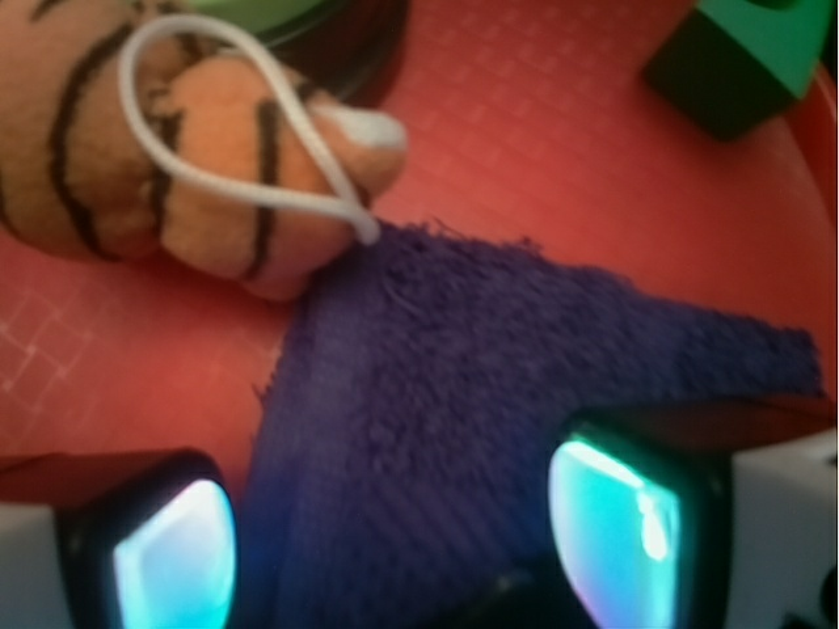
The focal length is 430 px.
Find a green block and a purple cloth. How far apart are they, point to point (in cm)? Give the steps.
Green block: pixel (754, 54), depth ~ 8.0 cm
Purple cloth: pixel (498, 380), depth ~ 7.2 cm
Gap in the image plane ~ 8.8 cm
Depth gap = 8.0 - 7.2 = 0.8 cm
Distance = sqrt(gap in the image plane**2 + depth gap**2) = sqrt(8.8**2 + 0.8**2) = 8.8 cm
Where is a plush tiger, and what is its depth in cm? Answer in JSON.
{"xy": [216, 138], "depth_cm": 4.7}
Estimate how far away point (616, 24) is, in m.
0.112
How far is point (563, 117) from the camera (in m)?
0.104
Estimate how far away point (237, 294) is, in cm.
8.6
